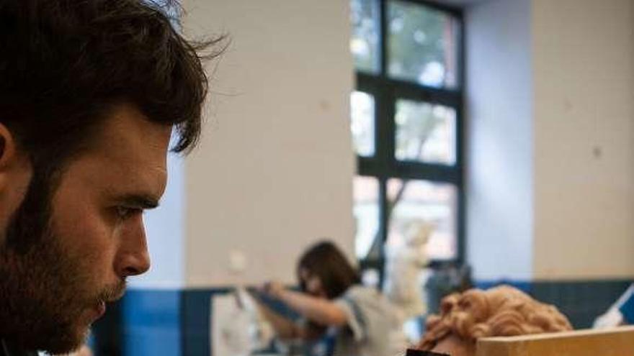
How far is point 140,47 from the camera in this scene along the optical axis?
729mm

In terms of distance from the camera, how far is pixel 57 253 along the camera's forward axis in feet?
2.35

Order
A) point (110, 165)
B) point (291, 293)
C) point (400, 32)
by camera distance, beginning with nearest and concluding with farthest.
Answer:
point (110, 165) < point (291, 293) < point (400, 32)

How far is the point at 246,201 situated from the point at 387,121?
4.54 ft

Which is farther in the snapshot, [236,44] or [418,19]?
[418,19]

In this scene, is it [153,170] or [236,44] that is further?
[236,44]

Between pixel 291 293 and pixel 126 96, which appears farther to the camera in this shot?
pixel 291 293

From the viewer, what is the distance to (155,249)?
10.6ft

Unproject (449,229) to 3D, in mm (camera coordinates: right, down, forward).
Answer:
(859, 332, 4953)

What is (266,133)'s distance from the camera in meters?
3.42

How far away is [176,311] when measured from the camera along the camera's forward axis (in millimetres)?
3146

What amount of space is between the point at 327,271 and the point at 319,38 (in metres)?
1.38

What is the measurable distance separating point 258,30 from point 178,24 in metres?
2.61

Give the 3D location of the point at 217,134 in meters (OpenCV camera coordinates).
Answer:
(-0.42, -0.19, 3.25)

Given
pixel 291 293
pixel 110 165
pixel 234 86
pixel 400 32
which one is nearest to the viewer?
pixel 110 165

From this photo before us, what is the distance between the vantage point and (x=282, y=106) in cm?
349

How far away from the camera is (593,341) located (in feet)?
2.85

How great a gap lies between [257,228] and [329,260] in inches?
28.2

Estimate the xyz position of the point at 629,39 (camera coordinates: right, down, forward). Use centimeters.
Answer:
(216, -96, 528)

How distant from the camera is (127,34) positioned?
72 centimetres

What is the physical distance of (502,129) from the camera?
4793mm

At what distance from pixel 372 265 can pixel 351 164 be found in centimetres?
78

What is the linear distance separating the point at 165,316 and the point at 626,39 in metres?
3.79
